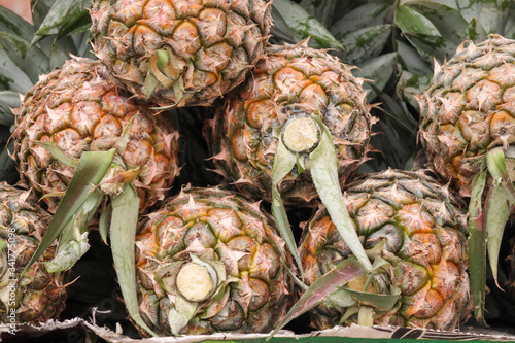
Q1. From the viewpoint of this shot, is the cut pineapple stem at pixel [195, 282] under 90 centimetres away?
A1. yes

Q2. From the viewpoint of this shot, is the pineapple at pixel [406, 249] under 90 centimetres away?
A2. yes

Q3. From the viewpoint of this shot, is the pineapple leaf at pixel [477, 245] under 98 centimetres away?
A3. yes

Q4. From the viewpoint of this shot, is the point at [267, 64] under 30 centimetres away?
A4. no

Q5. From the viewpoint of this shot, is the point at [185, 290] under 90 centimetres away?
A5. yes

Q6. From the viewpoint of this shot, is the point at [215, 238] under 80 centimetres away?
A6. yes

